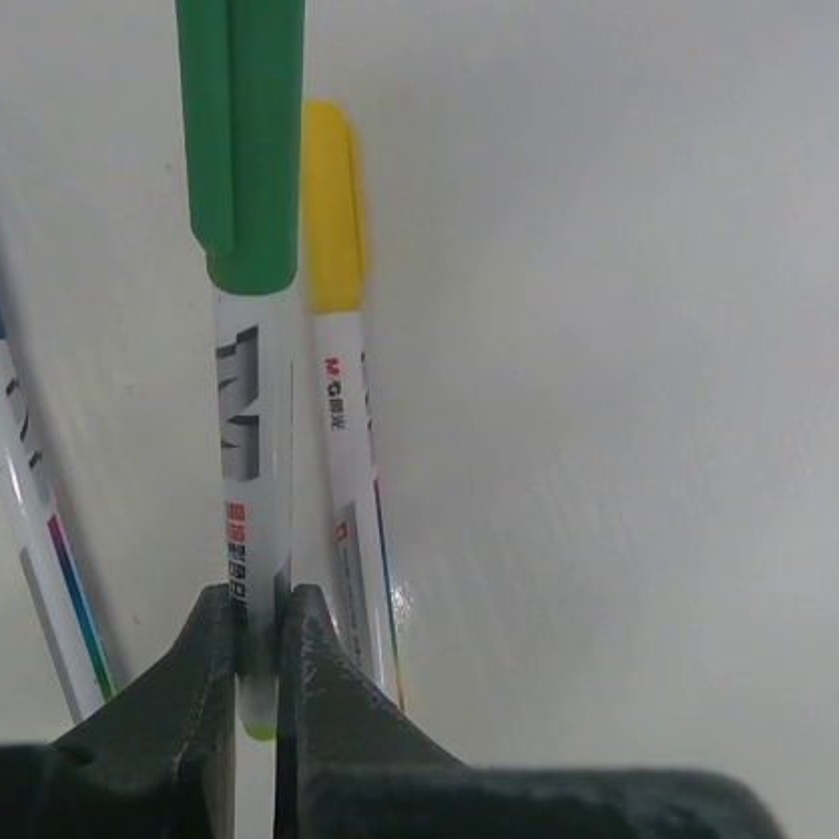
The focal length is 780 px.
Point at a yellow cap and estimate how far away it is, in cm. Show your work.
Position in the image: (330, 157)
Edges: (322, 104), (341, 309)
Apparent span = √((341 - 322)² + (309 - 104)²) = 206 px
Physical span ≈ 4.1 cm
Depth = focal length × physical span / apparent span = 780 × 4.1 / 206 = 15.5 cm
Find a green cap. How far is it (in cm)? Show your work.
Position in the image: (241, 31)
Edges: (185, 138), (298, 138)
Apparent span = 298 - 185 = 113 px
Physical span ≈ 1.1 cm
Depth = focal length × physical span / apparent span = 780 × 1.1 / 113 = 7.6 cm
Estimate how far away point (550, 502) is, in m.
0.189
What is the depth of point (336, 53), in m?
0.162
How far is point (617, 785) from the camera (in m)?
0.034
